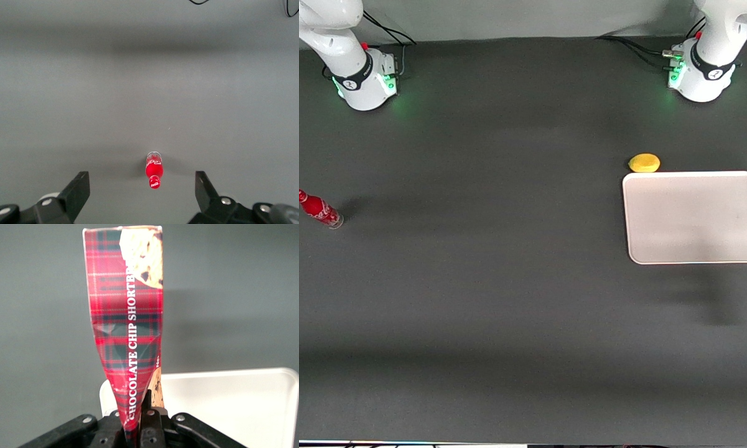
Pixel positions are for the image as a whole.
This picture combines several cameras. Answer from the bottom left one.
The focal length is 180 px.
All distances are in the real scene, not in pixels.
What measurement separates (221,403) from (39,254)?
42.8cm

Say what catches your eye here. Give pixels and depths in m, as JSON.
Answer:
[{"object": "carton", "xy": [128, 341], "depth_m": 0.084}, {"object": "tray", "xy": [233, 406], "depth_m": 0.351}]

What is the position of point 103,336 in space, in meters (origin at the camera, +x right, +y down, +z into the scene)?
(-0.022, -0.001, 0.083)

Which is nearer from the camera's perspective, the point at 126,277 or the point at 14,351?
the point at 126,277

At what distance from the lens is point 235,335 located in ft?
1.078

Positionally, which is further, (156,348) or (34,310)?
(34,310)

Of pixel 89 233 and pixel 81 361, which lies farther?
pixel 81 361

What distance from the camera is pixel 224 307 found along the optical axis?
319 millimetres

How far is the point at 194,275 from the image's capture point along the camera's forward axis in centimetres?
31.0

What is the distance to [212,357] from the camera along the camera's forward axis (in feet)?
1.110

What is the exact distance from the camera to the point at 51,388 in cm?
36.4

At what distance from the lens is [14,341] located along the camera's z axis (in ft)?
1.137

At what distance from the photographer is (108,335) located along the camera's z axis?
0.272ft

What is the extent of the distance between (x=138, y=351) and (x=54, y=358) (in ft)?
1.062

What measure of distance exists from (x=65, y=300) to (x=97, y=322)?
28.3cm

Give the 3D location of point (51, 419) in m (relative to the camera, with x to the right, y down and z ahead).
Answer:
(-0.208, 0.171, 0.379)

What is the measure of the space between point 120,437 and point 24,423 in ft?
1.345

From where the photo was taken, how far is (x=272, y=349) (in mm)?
332
